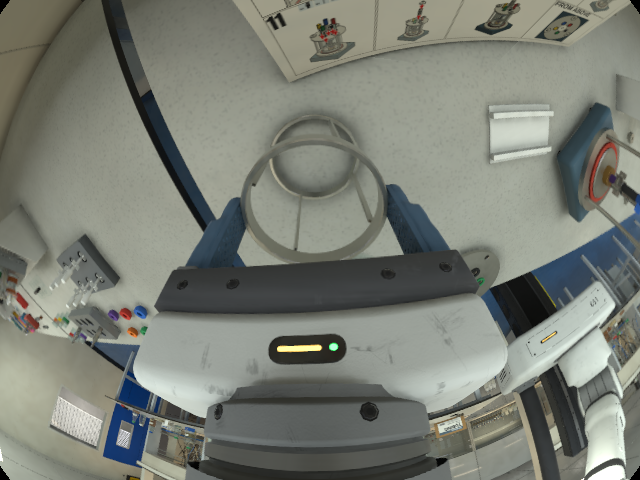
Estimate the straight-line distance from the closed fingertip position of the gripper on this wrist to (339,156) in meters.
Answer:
0.114

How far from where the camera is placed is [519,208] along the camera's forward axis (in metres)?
0.290

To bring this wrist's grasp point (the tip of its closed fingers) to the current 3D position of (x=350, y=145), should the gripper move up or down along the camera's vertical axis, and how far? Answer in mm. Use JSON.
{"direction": "up", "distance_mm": 28}

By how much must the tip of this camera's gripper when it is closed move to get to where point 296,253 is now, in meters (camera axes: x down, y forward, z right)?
(0.037, 0.022, -0.014)

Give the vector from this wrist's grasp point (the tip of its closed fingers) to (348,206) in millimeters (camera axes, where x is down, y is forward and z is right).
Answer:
(-15, 128, 39)

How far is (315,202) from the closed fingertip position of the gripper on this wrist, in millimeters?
125

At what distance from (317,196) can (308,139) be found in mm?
145

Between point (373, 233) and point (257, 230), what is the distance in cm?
8.2

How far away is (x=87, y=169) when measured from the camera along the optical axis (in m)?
0.227

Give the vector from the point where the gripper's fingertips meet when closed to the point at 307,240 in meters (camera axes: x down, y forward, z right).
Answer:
(0.027, 0.159, -0.013)

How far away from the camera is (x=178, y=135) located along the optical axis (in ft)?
0.731

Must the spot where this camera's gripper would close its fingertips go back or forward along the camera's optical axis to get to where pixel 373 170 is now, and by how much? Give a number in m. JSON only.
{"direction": "back", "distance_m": 0.029}

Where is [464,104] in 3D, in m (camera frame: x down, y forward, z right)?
(-0.157, 0.206, 0.167)

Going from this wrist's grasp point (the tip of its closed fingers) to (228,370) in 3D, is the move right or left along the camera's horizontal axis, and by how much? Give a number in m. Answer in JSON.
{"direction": "left", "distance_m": 0.018}

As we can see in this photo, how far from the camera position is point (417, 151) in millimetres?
245

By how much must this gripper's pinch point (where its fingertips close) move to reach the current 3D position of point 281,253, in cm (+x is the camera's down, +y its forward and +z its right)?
(3.7, 1.4, -2.5)

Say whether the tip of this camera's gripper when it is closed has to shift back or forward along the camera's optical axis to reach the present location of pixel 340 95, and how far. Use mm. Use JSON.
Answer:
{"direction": "forward", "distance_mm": 47}

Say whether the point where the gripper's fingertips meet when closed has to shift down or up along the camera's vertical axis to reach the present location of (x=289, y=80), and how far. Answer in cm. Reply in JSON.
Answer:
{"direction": "up", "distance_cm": 12.8}

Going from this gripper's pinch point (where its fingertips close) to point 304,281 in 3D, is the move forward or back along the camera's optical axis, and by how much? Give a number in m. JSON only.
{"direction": "back", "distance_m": 0.089}

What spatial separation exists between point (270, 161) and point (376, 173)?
0.465 feet
